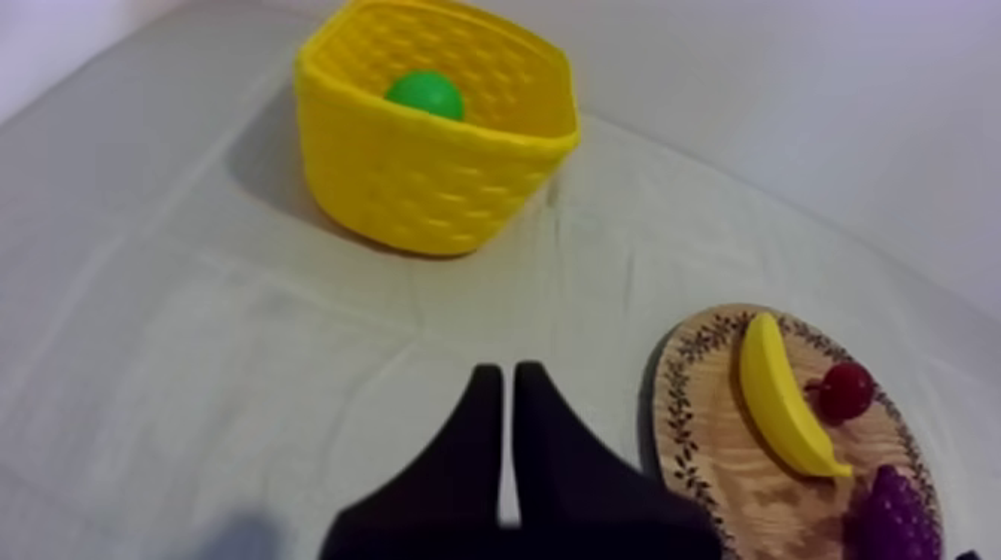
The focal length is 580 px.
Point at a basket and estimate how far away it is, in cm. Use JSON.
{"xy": [419, 186], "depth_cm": 35.9}
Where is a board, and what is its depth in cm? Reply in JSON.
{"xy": [706, 437], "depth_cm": 37.8}
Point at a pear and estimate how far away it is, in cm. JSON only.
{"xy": [428, 93], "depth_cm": 45.3}
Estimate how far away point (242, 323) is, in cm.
32.7
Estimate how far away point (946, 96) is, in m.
0.584
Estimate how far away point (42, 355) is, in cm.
25.6
